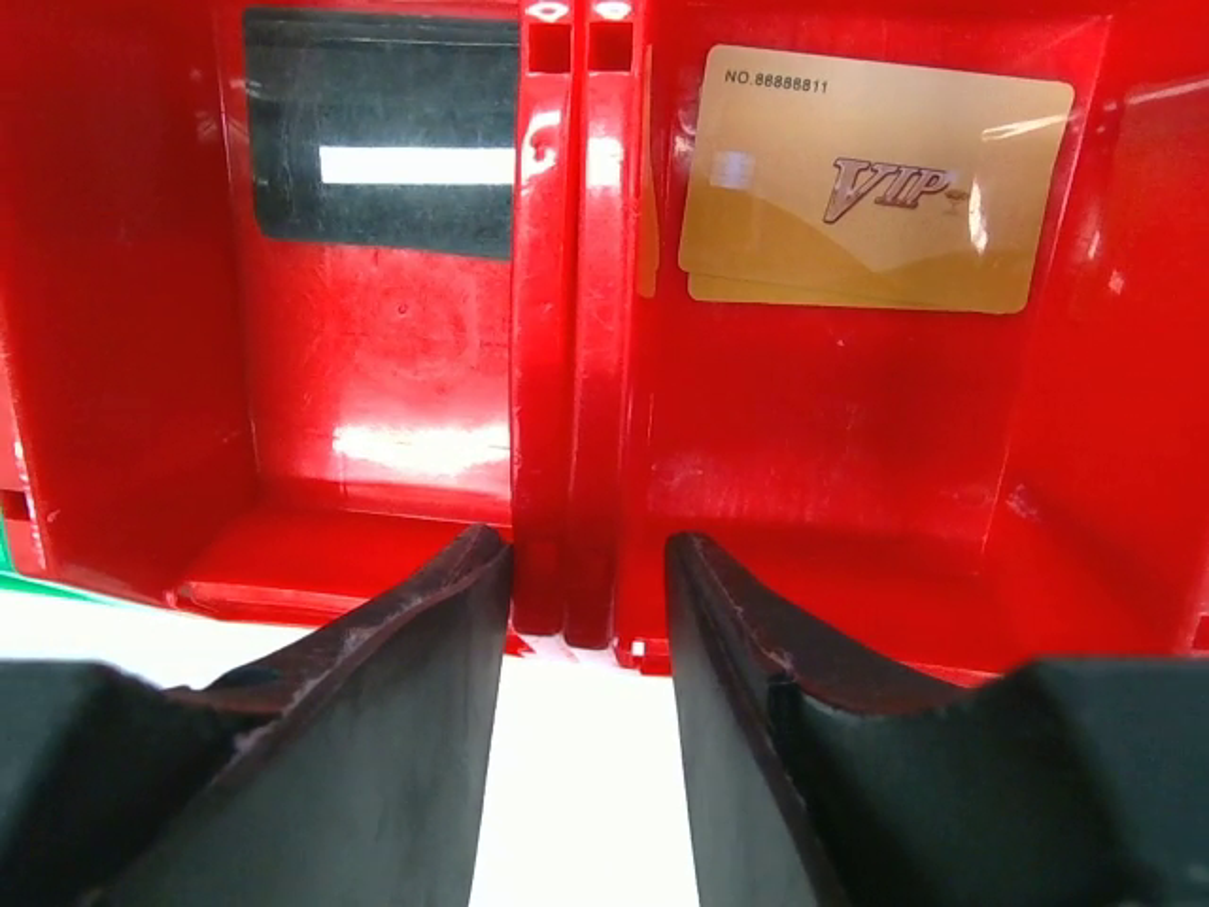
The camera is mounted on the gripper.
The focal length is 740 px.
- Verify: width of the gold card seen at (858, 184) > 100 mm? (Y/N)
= N
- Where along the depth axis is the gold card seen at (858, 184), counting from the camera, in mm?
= 187
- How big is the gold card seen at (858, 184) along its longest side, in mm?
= 90
